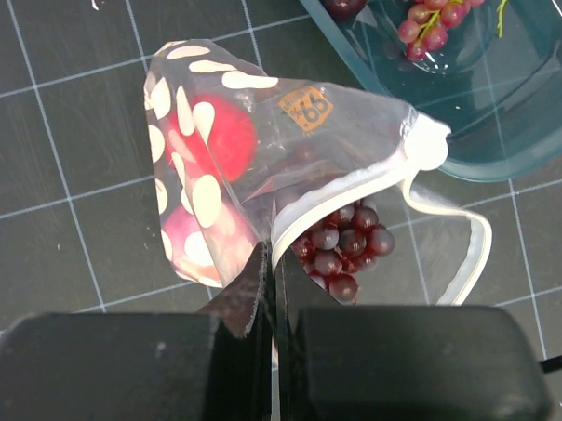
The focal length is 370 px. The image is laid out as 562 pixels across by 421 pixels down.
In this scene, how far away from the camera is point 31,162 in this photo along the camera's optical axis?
34.1 centimetres

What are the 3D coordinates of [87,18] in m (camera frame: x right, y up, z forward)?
(-0.178, 0.177, 0.333)

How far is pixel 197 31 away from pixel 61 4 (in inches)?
4.93

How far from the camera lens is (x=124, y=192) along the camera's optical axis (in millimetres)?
346

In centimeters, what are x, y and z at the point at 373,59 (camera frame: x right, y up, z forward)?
(8.8, 14.4, 34.5)

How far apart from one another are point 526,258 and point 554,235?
37mm

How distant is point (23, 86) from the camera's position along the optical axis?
0.335 metres

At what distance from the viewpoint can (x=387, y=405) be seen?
0.029 meters

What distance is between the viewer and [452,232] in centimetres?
36.1

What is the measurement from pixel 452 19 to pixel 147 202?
317 mm

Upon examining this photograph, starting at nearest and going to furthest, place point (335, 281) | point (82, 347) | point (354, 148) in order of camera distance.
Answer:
point (82, 347) → point (354, 148) → point (335, 281)

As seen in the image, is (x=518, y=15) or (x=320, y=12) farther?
(x=518, y=15)

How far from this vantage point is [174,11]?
0.335m

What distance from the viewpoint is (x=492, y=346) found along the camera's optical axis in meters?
0.032

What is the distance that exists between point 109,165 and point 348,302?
25.0 cm

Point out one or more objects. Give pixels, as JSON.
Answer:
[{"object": "pink onion", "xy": [184, 240]}, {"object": "red tomato", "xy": [228, 138]}, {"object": "white zipper strip", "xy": [484, 238]}]

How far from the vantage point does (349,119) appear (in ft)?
0.508
